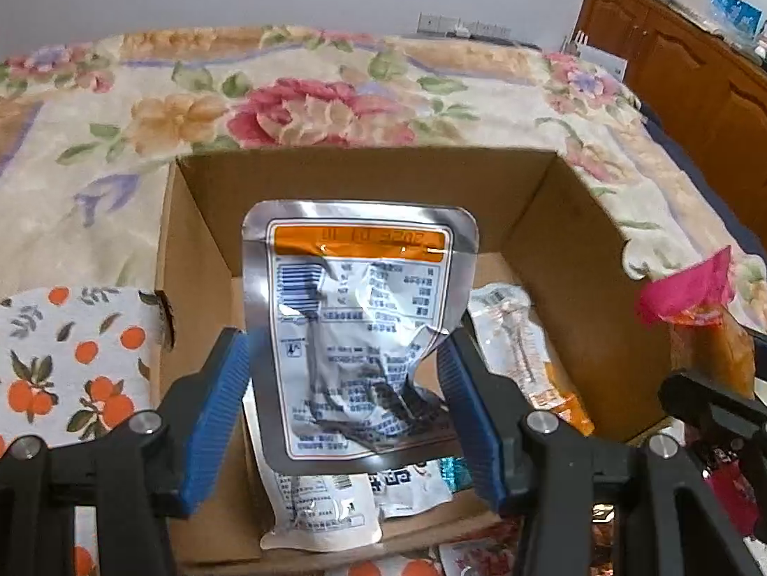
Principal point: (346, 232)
Give me the signed offset of the long white packet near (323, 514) from the camera along each of the axes x right, y down, z forward, in cm. -> (-1.3, 16.7, 21.1)
Suppose the camera sits at the origin with axes x right, y down, z forward. Where, in cm, is the silver pouch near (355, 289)? -> (0.3, 1.6, 11.4)
